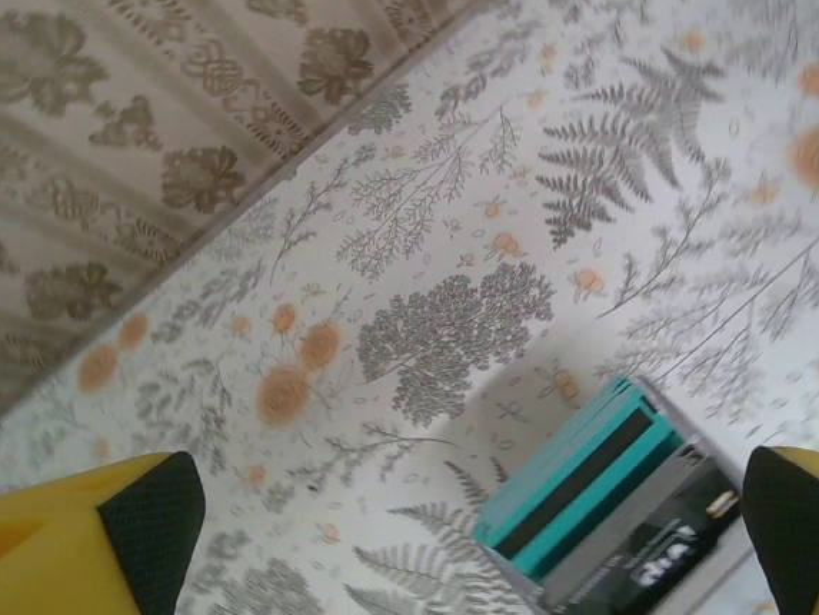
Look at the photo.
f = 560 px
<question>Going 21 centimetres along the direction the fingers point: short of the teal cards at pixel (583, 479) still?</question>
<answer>No</answer>
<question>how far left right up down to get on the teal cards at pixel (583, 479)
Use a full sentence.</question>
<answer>Aligning the claw with the teal cards at pixel (583, 479) in the gripper's own frame takes 5.0 centimetres to the right and 10.8 centimetres down.</answer>
